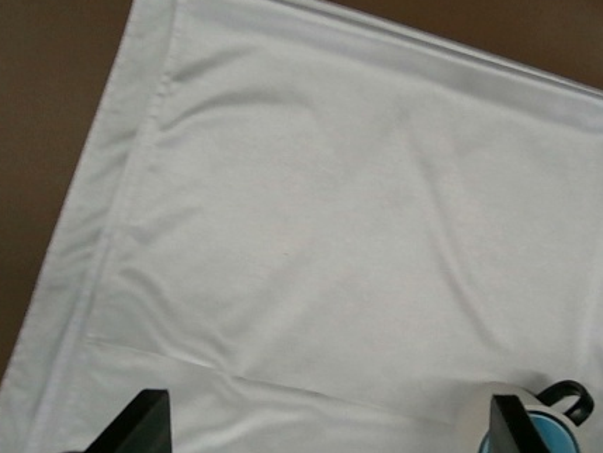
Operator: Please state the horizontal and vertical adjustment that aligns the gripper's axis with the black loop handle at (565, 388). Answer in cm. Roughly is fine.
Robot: 19 cm right; 12 cm down
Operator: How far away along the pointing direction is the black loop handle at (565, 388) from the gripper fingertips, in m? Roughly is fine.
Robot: about 0.32 m
